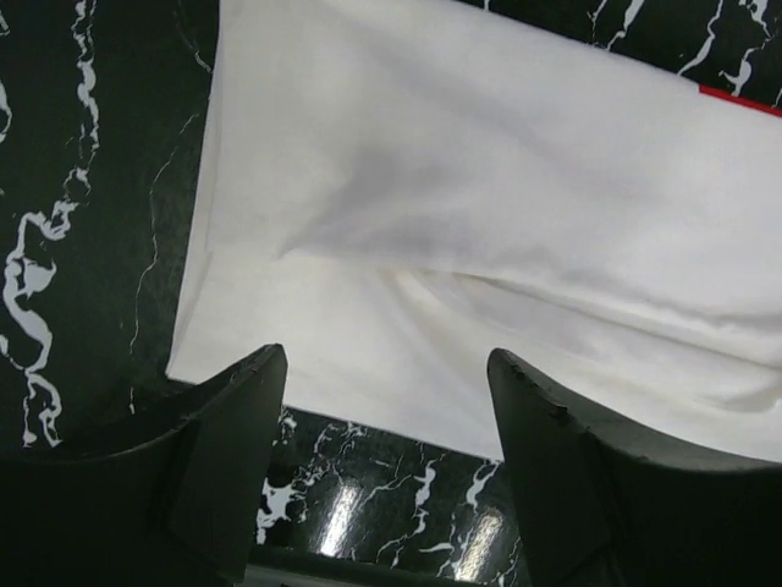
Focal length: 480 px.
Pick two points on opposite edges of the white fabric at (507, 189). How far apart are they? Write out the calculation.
Real span ≈ 23.3 cm
Opposite edges: (470, 452), (531, 28)
Span in the image = √((531 − 470)² + (452 − 28)²) = 428 px
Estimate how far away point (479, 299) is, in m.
0.26
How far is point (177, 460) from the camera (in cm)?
7.2
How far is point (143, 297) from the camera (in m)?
0.25
